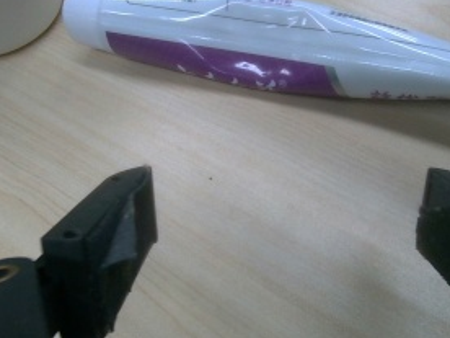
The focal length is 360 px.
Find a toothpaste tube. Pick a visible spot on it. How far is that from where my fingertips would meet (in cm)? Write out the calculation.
Where the fingertips would meet: pixel (281, 182), depth ≈ 11.2 cm
Toothpaste tube: pixel (245, 40), depth ≈ 14.4 cm
Ahead = object depth - fingertip depth = 14.4 - 11.2 = 3.2 cm
Right of the fingertips ≈ -1.2 cm
Down from the fingertips ≈ -5.6 cm
Total distance = √(ahead² + right² + down²) = √(3.2² + (-1.2)² + (-5.6)²) = 6.6 cm
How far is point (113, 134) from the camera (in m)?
0.15
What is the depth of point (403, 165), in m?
0.14
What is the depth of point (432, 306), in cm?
11.8
